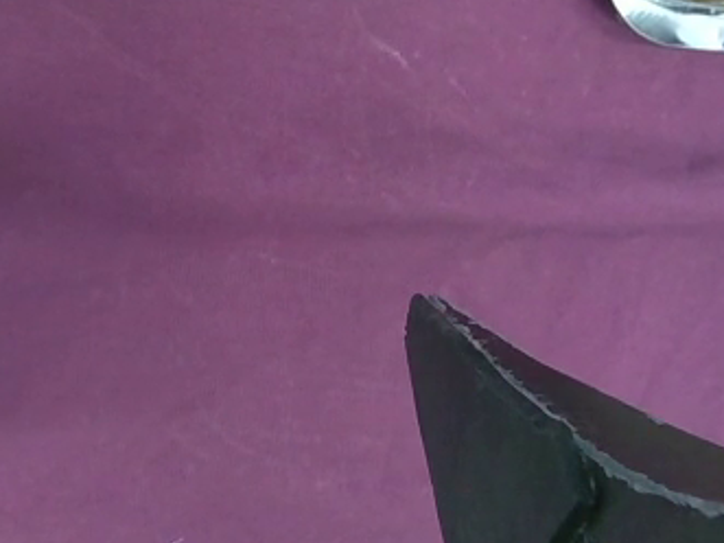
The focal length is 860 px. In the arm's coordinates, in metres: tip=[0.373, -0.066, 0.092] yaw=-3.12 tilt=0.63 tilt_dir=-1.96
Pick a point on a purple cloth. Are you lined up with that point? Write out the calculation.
Purple cloth: pixel (267, 60)
Going straight down, the gripper lands at: (124, 187)
Offset right in the picture ≈ 0.037 m
Offset up in the picture ≈ 0.031 m
Picture right, in the arm's axes = (cos(yaw), sin(yaw)) = (cos(-3.12), sin(-3.12)) = (-1.000, -0.022)
Picture up, in the arm's axes = (-sin(yaw), cos(yaw)) = (0.022, -1.000)
Move = offset right × picture right + offset up × picture up = 0.037 × (-1.000, -0.022) + 0.031 × (0.022, -1.000) = (-0.036, -0.032) m
New position = tip + move = (0.373, -0.066) + (-0.036, -0.032) = (0.337, -0.098) m
Distance to move = √((-0.036)² + (-0.032)²) = 0.048 m
Lined up (within 0.02 m)? 0.048 ≥ 0.02, so no
